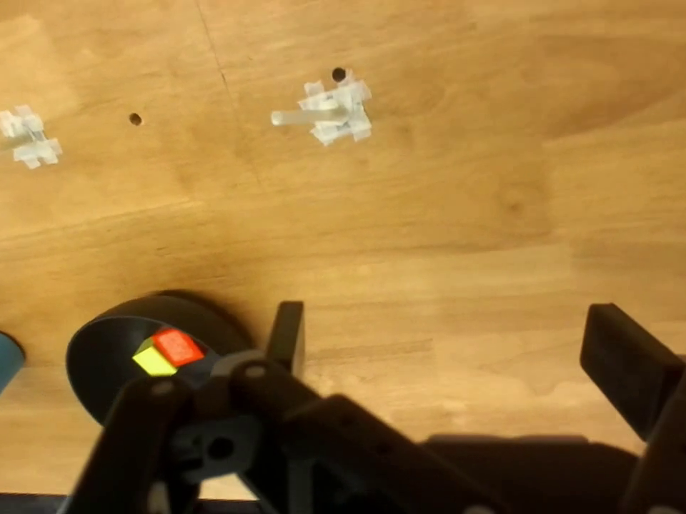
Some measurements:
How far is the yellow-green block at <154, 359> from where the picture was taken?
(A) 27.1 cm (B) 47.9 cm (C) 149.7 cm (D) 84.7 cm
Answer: (B) 47.9 cm
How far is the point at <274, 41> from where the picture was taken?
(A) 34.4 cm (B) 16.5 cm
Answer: (A) 34.4 cm
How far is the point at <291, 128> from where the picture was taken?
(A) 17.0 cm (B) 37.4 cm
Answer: (B) 37.4 cm
